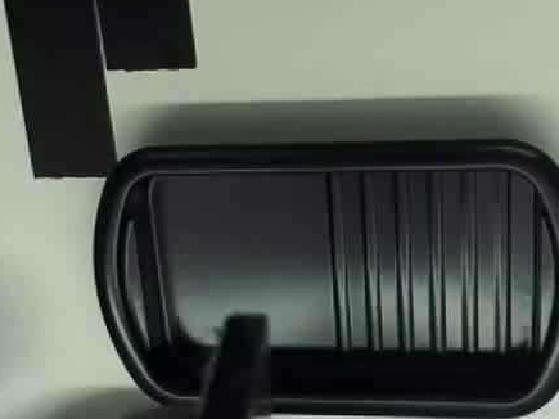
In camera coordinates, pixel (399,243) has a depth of 19.7 in.
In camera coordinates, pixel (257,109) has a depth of 19.7 in.
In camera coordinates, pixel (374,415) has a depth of 20.3 in.
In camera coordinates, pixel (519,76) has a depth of 18.4 in.
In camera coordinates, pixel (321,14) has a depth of 18.8 in.
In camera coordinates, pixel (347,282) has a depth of 20.3 in.
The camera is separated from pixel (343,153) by 18.5 in.
